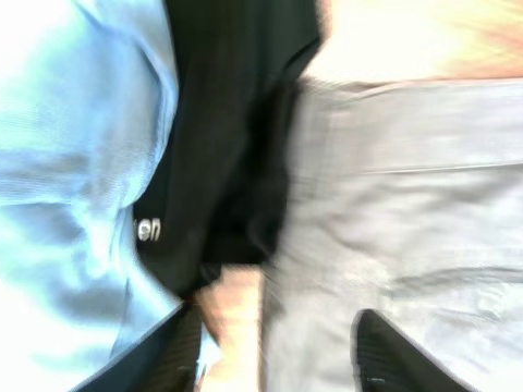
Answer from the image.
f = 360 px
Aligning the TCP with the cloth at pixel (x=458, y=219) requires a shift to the right.
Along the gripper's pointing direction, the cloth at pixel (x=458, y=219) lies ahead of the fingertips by 100 millimeters.
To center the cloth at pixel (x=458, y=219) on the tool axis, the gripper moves 99 millimeters right and 25 millimeters down.
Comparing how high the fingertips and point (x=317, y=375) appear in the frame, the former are higher.
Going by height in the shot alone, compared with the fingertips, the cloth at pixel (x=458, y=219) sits higher.
